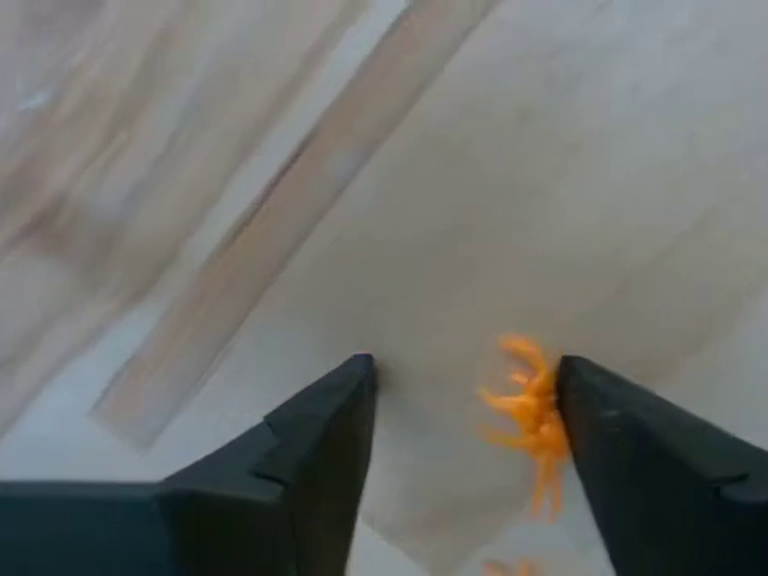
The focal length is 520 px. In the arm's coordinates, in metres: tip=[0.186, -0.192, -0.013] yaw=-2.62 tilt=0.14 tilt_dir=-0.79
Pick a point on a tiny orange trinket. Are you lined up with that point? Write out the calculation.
Tiny orange trinket: at (530, 420)
Where the gripper would land: (476, 382)
Gap right in the picture ≈ 0.011 m
Gap up in the picture ≈ -0.007 m
Picture right, in the arm's axes = (cos(yaw), sin(yaw)) = (cos(-2.62), sin(-2.62)) = (-0.867, -0.498)
Picture up, in the arm's axes = (-sin(yaw), cos(yaw)) = (0.498, -0.867)
Move = gap right · picture right + gap up · picture up = 0.011 · (-0.867, -0.498) + (-0.007) · (0.498, -0.867) = (-0.013, 0.001) m
Target = tip + move = (0.186, -0.192) + (-0.013, 0.001) = (0.173, -0.191) m
Distance to move = √((-0.013)² + 0.001²) = 0.013 m
Lined up (within 0.02 m)? 0.013 < 0.02, so yes
